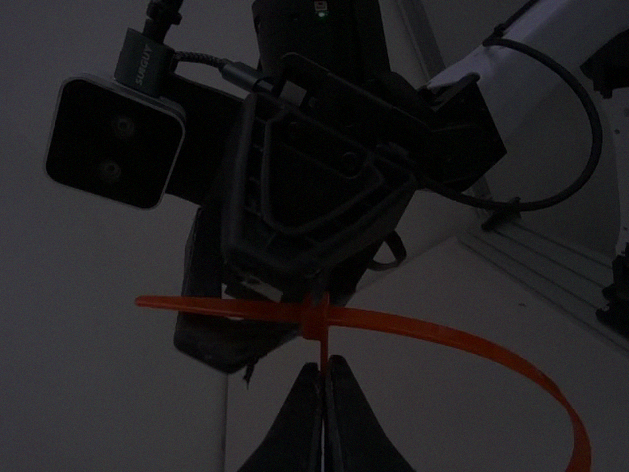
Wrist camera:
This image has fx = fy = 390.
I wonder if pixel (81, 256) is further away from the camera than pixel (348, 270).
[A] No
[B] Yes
B
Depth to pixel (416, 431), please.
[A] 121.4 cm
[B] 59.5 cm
B
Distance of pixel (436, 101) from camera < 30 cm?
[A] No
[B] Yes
B
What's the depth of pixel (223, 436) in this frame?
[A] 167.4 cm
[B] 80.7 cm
B
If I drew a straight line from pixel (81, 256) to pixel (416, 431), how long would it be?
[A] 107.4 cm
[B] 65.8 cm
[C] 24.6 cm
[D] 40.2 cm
B
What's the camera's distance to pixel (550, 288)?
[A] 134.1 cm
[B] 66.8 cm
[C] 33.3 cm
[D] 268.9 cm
B
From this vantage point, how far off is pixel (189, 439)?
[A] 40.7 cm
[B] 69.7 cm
B
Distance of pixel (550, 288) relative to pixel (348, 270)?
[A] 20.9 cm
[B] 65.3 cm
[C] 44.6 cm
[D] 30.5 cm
B
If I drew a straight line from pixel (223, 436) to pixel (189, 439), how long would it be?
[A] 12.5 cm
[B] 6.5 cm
A
